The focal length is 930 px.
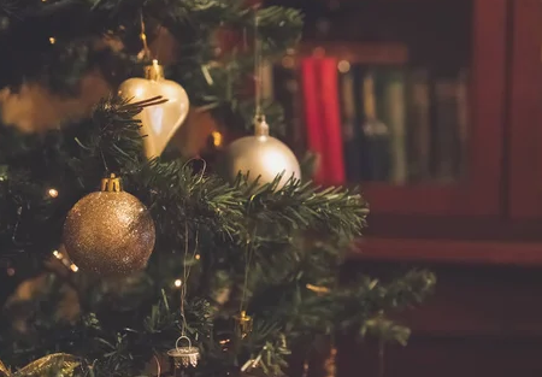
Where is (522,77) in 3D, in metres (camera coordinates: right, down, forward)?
(0.39, -0.17, 1.45)

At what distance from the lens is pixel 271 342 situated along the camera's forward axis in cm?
79

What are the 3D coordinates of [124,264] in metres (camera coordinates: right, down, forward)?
(-0.13, 0.07, 0.80)

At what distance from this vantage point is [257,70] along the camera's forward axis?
107cm

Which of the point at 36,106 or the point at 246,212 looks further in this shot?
the point at 36,106

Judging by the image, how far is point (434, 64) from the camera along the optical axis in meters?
1.55

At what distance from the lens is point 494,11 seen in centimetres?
145

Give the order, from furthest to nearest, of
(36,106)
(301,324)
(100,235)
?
(36,106)
(301,324)
(100,235)

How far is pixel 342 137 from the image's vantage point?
1544 millimetres

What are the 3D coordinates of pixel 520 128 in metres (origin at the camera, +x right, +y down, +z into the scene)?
(0.38, -0.09, 1.45)

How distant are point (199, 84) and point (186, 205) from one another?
0.28 meters

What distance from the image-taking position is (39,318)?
999 mm

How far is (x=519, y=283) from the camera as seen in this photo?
1.48m

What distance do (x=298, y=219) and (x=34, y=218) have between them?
0.26 m

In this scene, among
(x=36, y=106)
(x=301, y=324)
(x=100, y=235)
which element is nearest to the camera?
(x=100, y=235)

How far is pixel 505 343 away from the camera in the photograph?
1.49m

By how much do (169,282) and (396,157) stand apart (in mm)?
604

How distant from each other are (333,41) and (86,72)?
64cm

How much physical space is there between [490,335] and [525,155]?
0.94 ft

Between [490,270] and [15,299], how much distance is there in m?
0.73

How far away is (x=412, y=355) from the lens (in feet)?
4.94

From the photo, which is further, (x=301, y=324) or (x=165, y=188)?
(x=301, y=324)

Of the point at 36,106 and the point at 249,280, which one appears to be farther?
the point at 36,106
